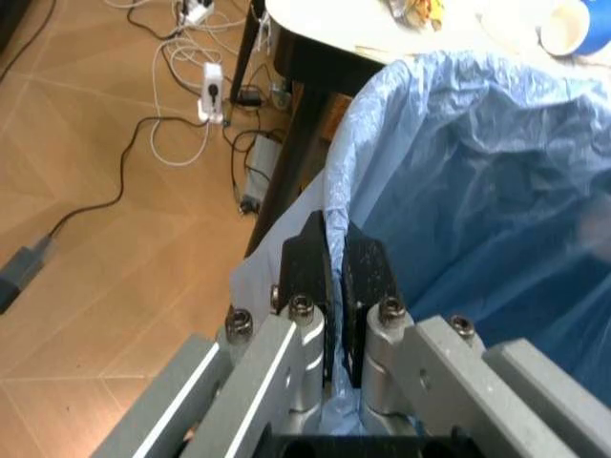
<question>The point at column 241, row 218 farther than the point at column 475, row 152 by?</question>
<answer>about 91.2 cm</answer>
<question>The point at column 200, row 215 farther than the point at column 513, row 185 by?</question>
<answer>about 85.1 cm</answer>
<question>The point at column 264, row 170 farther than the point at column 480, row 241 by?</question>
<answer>about 94.5 cm</answer>
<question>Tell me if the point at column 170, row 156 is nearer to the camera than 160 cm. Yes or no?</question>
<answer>yes</answer>
